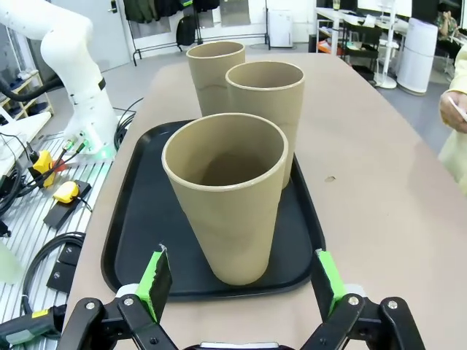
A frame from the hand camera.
Going by the picture, should the black tray at (148, 219) be shifted right or left to make it less off-centre?
Answer:
right
If you had to point to where the black tray at (148, 219) is, would you point left or right of centre?
Answer:
left
